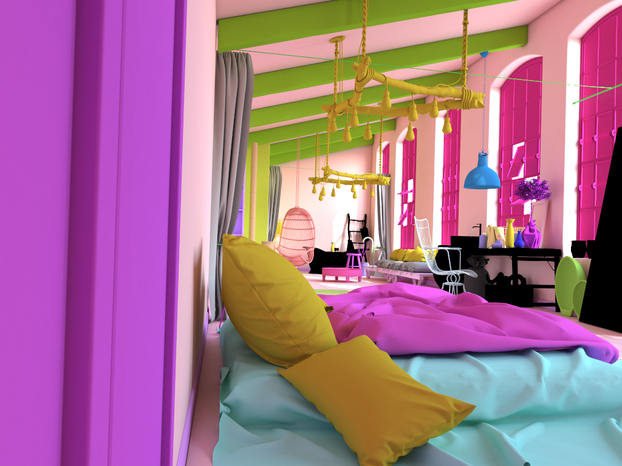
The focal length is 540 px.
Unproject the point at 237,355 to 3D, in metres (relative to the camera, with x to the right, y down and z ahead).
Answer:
(-0.36, 0.57, 2.65)

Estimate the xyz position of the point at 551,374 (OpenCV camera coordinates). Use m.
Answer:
(1.12, 0.63, 2.51)

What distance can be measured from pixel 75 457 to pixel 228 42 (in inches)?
207

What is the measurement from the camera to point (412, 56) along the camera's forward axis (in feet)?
25.1

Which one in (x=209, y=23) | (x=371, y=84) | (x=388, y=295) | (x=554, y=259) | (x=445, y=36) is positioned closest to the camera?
(x=209, y=23)

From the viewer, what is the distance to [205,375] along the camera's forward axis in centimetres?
312

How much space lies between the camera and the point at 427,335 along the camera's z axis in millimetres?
2666

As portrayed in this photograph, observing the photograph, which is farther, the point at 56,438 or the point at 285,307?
the point at 285,307

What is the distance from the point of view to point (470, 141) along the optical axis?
9.70 meters

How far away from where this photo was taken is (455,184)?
1077 cm

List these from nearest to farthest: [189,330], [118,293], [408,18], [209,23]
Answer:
[118,293], [189,330], [209,23], [408,18]

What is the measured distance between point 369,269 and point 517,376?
10.6 metres

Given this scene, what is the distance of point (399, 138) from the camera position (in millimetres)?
13804

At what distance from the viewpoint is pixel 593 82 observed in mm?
6826

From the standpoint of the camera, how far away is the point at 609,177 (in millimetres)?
6021

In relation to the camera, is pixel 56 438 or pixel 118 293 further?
pixel 118 293

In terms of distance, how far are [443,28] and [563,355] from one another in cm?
553

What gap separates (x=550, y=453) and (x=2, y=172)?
7.29 feet

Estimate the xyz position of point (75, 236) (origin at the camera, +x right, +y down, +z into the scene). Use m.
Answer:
(-0.20, 0.00, 0.45)

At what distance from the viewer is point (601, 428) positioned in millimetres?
2357

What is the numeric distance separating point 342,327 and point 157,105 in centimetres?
202

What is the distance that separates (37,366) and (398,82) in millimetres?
5416

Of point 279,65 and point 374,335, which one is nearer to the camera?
point 374,335
